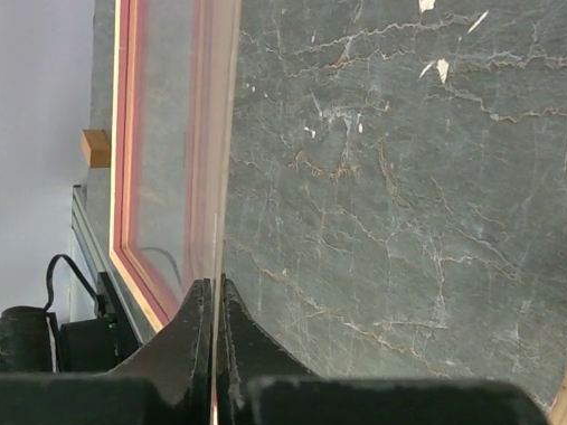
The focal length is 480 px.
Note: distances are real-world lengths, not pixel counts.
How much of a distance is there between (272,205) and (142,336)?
28.6cm

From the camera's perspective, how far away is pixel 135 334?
499 millimetres

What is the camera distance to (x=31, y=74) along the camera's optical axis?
626mm

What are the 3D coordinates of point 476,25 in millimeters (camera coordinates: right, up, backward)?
(60, 59, -163)

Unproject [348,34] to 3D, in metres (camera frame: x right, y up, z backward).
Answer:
(0.026, 0.074, -0.211)

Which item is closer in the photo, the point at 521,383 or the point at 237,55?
the point at 521,383

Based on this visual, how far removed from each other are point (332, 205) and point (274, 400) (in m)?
0.194

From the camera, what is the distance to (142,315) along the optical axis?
47.7 centimetres

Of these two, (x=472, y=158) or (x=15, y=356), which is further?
(x=15, y=356)

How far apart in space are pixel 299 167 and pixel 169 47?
0.626ft

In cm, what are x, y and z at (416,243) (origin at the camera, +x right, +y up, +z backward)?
(4.8, -1.2, -18.7)

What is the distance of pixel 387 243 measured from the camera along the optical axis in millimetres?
198

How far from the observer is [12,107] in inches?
24.87

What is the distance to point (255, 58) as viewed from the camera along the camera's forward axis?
0.271 m

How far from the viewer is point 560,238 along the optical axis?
145mm

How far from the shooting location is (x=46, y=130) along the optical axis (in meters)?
0.670

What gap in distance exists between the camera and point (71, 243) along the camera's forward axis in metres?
0.777

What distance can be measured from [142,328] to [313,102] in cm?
33.8

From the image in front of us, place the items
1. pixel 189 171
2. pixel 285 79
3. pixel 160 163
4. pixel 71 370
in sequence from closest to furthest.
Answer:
pixel 285 79 < pixel 189 171 < pixel 160 163 < pixel 71 370

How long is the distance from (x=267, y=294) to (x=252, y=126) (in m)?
0.096

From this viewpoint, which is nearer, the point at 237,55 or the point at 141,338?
the point at 237,55

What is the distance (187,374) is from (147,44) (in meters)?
0.397

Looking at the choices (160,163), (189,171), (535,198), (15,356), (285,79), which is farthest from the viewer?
(15,356)
